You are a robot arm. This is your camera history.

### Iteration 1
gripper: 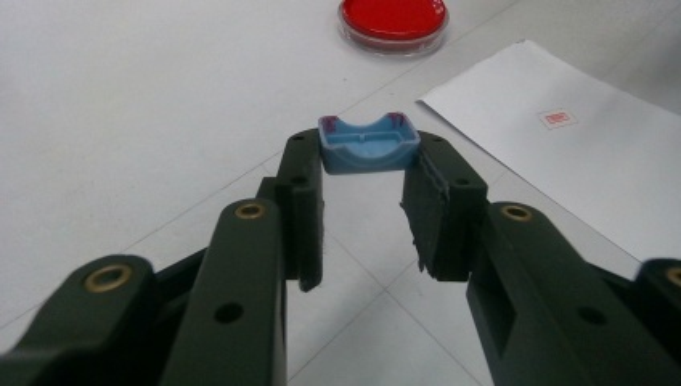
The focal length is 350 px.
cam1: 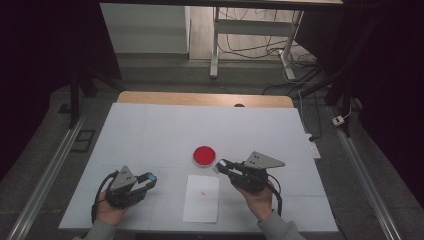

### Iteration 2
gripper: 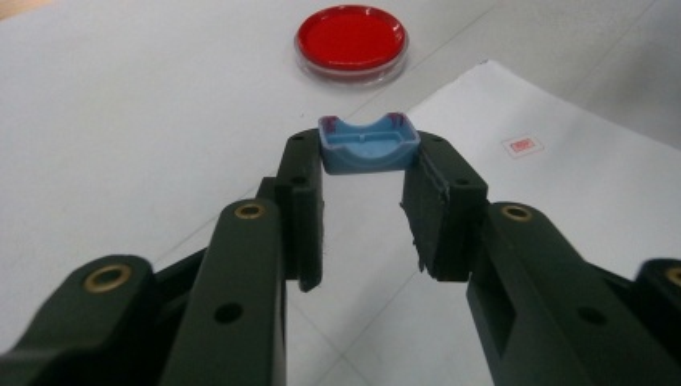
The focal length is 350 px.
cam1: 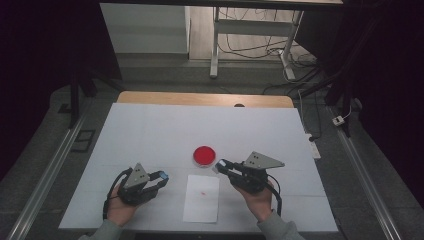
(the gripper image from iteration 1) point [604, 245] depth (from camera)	6.2 inches
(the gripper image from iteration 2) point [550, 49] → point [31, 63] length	14.9 inches
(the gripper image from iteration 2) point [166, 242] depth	6.6 inches
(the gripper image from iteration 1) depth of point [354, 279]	5.8 inches
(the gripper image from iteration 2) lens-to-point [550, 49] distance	9.8 inches
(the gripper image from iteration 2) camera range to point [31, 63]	10.0 inches
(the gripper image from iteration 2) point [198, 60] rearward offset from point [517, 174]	2.6 inches
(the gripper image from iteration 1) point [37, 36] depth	9.7 inches
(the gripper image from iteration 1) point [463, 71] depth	9.0 inches
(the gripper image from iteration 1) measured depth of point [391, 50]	9.4 inches
